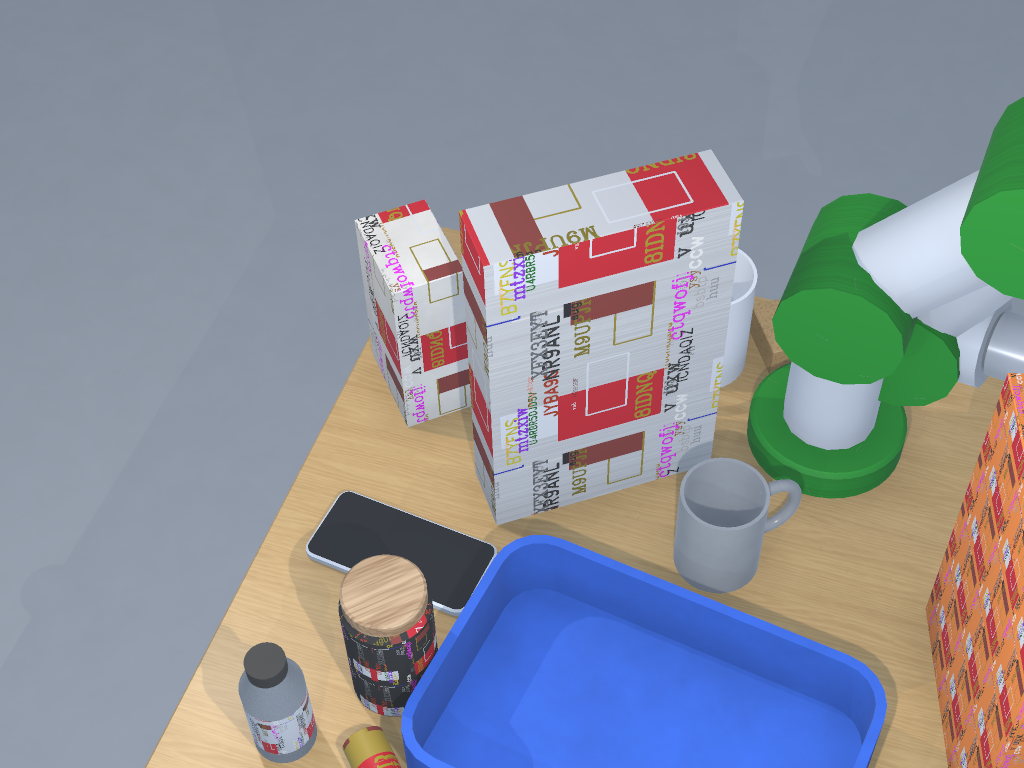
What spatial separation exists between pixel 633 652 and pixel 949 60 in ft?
5.898

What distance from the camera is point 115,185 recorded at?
8.303ft

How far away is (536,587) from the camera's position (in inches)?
49.34

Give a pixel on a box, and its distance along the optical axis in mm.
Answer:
[415, 311], 1262 mm

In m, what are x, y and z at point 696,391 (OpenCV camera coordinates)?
(0.150, 0.006, 1.249)

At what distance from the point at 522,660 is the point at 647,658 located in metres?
0.098

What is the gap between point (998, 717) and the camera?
101.5 cm

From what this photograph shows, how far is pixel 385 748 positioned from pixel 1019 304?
1510 mm

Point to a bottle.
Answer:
(277, 704)

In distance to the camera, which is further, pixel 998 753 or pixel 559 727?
pixel 559 727

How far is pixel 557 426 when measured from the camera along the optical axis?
4.013ft

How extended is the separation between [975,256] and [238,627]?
0.636m

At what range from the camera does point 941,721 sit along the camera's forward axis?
117.5 centimetres

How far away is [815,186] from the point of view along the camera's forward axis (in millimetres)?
2494

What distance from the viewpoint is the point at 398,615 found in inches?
42.97

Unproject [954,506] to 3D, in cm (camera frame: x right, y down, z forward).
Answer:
(37.4, 10.4, 130.2)

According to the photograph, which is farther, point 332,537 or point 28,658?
point 28,658

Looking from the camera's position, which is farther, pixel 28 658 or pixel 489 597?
pixel 28 658

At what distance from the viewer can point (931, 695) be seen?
46.81 inches
